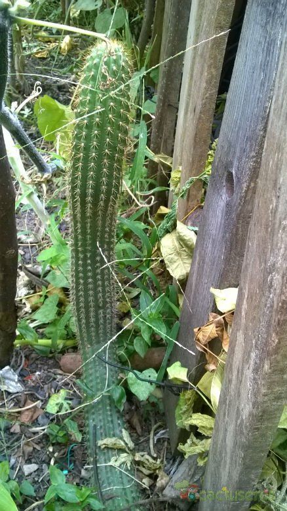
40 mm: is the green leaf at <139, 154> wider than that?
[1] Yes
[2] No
2
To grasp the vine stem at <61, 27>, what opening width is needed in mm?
7 mm.
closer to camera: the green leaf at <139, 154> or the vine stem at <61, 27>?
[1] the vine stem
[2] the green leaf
1
